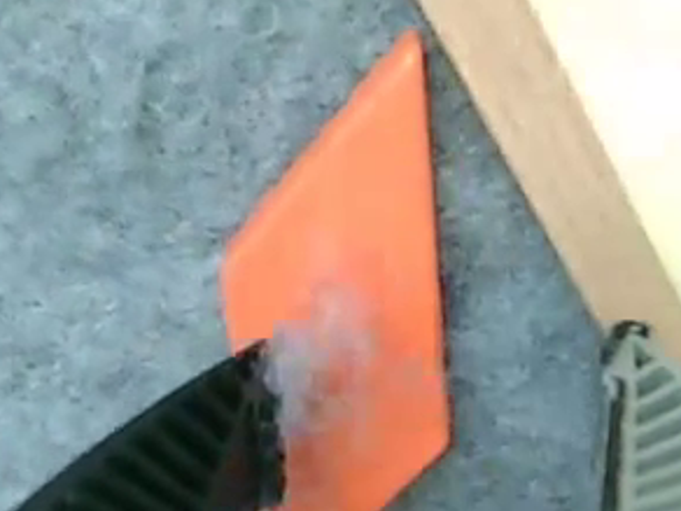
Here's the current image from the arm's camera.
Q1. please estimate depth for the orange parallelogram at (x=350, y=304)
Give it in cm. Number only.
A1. 12.0

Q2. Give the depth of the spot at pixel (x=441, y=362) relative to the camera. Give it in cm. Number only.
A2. 12.3

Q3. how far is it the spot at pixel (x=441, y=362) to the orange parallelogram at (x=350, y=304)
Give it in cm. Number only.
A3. 1.3

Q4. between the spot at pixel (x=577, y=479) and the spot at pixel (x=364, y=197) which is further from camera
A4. spot at pixel (x=577, y=479)

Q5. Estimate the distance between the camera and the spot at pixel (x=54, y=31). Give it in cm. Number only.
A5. 11.8

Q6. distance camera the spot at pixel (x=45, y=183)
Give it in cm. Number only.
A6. 12.4

